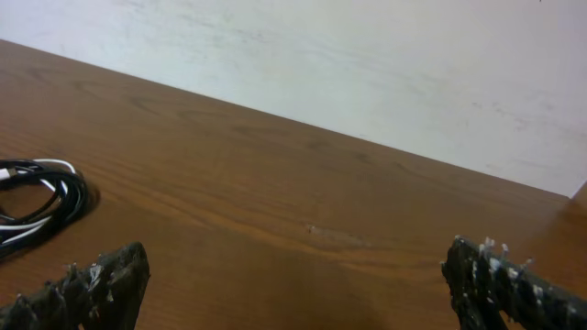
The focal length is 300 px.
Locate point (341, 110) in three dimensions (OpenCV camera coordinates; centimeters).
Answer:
(10.0, -10.5, 58.6)

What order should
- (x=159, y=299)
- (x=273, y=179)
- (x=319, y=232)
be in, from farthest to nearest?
(x=273, y=179) → (x=319, y=232) → (x=159, y=299)

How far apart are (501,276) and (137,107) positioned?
0.551 m

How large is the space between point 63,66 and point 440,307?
2.437 ft

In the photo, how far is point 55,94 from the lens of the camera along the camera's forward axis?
483 millimetres

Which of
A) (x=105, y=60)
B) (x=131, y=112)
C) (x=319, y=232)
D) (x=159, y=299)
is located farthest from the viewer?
(x=105, y=60)

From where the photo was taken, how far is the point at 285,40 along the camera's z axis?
21.04 inches

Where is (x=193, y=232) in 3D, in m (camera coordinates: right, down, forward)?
(-0.102, 0.072, 0.312)

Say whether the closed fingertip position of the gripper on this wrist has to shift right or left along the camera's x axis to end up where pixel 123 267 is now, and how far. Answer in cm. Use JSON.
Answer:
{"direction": "left", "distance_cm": 4.6}

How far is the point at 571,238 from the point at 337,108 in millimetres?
439

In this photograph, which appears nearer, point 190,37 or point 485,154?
point 190,37

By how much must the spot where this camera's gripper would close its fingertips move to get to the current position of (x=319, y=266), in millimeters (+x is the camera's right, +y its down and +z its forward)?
(30, 73, 217)

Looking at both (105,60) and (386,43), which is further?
(105,60)

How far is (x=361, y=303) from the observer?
11.17 inches

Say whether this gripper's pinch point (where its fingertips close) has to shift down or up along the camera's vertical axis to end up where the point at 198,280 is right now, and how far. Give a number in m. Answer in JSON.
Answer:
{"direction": "down", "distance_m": 0.070}

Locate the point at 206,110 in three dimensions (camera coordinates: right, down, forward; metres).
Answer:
(-0.158, -0.101, 0.560)

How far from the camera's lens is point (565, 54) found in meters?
0.502

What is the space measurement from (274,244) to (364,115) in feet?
1.180

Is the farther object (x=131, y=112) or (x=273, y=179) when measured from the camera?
(x=131, y=112)

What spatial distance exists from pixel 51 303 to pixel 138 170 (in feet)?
1.135

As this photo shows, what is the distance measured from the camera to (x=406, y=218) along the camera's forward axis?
1.369ft

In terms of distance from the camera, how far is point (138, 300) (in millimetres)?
90

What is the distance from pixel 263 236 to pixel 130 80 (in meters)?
0.468

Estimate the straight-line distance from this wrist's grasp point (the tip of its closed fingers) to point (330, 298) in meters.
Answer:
0.213

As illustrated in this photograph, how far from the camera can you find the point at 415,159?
0.590 meters

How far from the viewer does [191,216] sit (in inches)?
13.00

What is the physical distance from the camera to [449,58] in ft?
1.709
